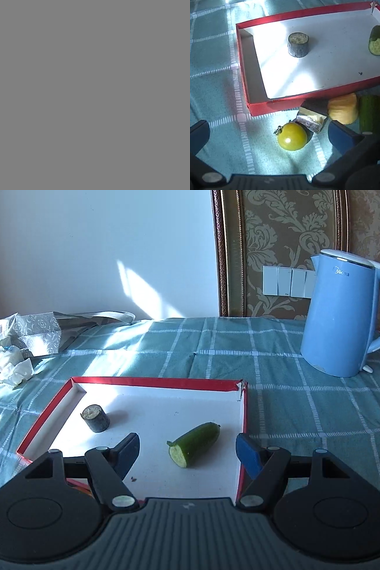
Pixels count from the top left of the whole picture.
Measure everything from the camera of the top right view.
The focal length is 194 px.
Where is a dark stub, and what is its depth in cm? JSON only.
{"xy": [298, 45], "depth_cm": 30.3}
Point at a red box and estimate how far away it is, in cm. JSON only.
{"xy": [329, 11], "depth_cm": 37.4}
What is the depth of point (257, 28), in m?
0.372
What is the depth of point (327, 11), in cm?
37.4
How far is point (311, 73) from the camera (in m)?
0.304
